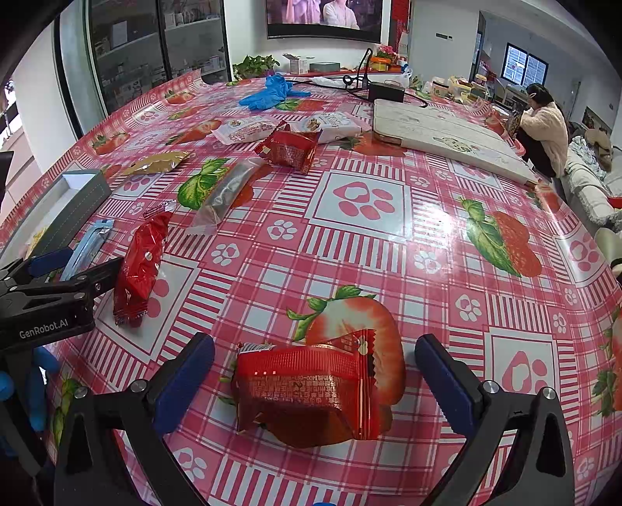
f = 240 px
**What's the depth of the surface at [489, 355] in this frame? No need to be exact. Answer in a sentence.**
The depth is 10 cm.

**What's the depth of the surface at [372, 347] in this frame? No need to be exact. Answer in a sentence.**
The depth is 9 cm.

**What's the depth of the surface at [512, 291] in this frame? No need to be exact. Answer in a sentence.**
The depth is 13 cm.

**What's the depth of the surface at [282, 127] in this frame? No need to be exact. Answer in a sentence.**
The depth is 20 cm.

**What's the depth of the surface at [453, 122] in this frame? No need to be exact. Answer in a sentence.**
The depth is 30 cm.

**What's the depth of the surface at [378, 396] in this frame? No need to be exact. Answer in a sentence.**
The depth is 10 cm.

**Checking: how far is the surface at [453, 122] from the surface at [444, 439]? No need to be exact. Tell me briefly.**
About 43 cm, straight-line.

